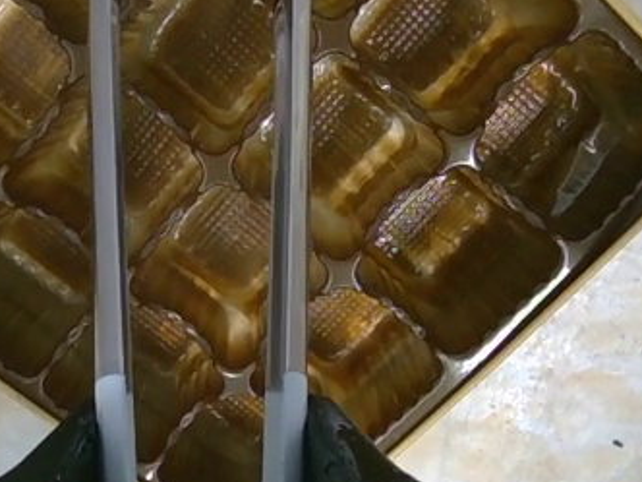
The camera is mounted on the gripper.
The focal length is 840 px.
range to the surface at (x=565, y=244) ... 23.1 cm
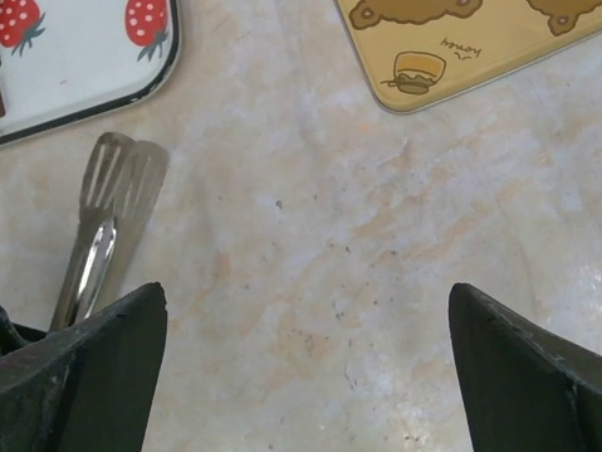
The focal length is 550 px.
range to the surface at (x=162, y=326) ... 14.7 cm
